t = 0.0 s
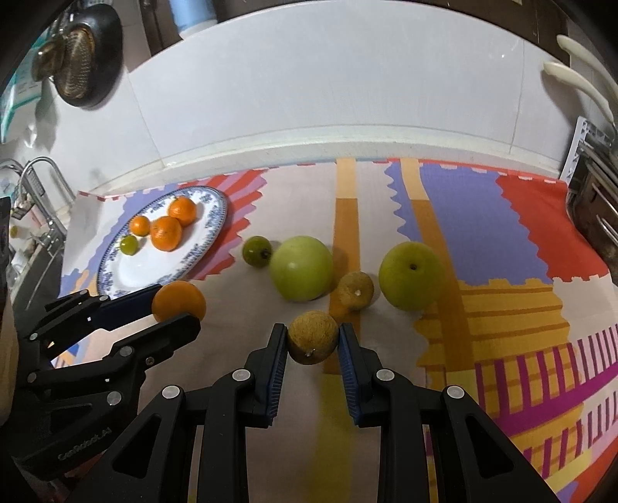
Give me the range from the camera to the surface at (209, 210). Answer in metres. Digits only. 0.280
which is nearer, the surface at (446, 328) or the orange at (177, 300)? orange at (177, 300)
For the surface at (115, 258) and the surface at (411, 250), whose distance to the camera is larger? surface at (115, 258)
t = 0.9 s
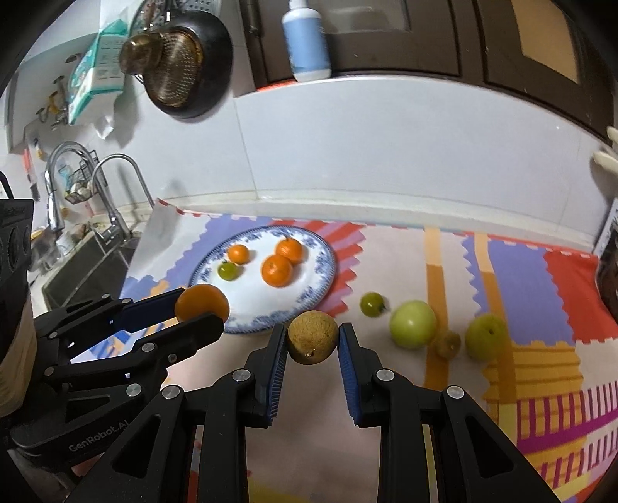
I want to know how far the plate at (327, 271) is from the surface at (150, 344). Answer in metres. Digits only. 0.243
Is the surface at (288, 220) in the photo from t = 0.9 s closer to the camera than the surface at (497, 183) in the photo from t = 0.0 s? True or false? False.
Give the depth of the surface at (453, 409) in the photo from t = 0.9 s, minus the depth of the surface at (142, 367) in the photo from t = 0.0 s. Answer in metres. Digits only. -0.028
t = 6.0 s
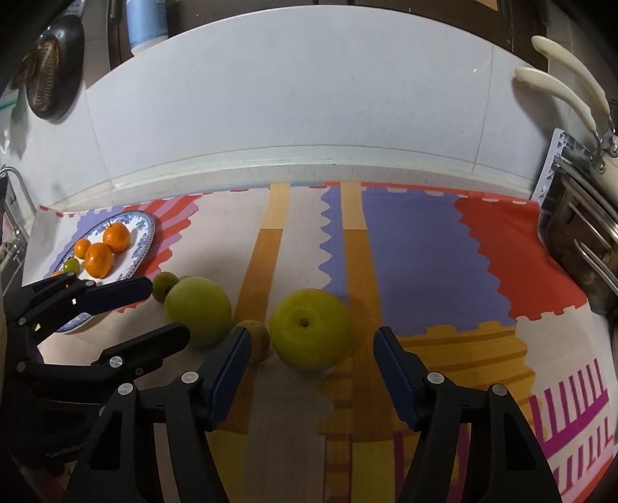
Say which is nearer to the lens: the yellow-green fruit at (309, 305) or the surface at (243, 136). yellow-green fruit at (309, 305)
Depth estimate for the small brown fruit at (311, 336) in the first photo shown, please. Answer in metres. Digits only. 0.108
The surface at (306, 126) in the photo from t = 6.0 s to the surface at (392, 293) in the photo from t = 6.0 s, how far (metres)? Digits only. 0.210
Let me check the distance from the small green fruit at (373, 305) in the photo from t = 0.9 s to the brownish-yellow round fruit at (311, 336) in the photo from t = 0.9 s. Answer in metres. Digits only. 0.157
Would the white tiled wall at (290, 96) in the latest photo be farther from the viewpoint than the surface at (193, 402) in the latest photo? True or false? True.
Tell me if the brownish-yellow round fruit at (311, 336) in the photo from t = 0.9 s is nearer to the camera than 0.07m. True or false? False.
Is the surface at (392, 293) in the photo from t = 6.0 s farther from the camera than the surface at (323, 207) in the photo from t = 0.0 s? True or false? False.
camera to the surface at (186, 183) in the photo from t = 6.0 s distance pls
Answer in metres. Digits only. 0.290
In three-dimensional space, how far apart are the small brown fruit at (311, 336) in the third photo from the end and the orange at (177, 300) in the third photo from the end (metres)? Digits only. 0.084
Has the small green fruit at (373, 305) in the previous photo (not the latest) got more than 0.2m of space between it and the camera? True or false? True.
